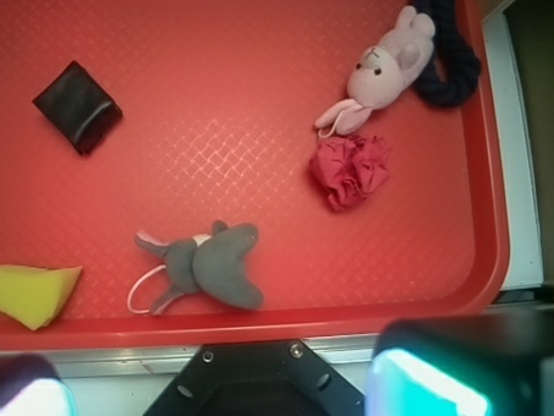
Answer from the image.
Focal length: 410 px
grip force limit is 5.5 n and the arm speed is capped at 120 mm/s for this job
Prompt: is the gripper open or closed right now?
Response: open

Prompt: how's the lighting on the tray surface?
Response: a bit dim, with some glare in the middle

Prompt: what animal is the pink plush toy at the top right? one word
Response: bunny

Prompt: How far does the camera sit from the tray @ (221, 11)? Answer in mm. Number only.
Response: 303

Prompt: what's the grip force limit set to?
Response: 5.5 n

Prompt: Say the depth of the black box @ (77, 105). Answer in mm. Number only.
Response: 262

